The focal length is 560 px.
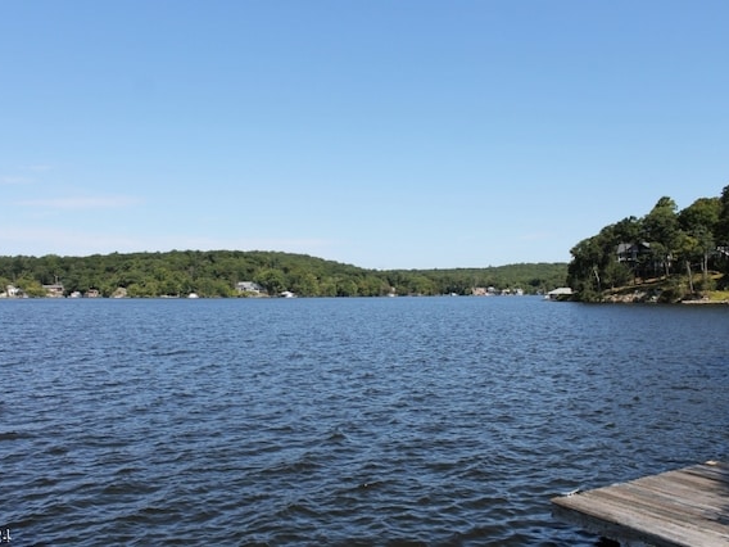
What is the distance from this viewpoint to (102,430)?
21249 mm

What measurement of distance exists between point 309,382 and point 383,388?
15.4 feet

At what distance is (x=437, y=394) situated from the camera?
93.2 ft

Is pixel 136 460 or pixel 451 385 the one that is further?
pixel 451 385

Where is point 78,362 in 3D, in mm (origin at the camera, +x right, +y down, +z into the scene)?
(-20943, 6567, 40268)

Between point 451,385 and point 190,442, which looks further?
point 451,385

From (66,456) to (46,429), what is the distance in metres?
4.12

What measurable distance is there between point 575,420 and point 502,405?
147 inches

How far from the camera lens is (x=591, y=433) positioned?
20949mm

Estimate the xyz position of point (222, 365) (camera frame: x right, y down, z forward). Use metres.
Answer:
(-10.15, 6.59, 39.52)

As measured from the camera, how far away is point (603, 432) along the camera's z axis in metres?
21.1

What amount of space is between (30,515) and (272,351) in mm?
35961

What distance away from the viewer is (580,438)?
20.3 m

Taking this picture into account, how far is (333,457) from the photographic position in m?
18.1

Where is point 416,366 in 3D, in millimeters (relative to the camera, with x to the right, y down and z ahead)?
(3651, 6581, 39248)

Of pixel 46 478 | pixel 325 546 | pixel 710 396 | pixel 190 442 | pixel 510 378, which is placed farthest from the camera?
pixel 510 378

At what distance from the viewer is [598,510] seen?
10800 mm

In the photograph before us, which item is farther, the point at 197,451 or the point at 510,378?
the point at 510,378

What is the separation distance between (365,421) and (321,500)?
8.20m

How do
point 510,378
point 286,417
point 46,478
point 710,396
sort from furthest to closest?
point 510,378, point 710,396, point 286,417, point 46,478

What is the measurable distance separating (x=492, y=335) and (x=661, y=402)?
40227mm

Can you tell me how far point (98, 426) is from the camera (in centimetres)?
2182

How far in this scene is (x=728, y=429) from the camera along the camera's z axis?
21.3 m
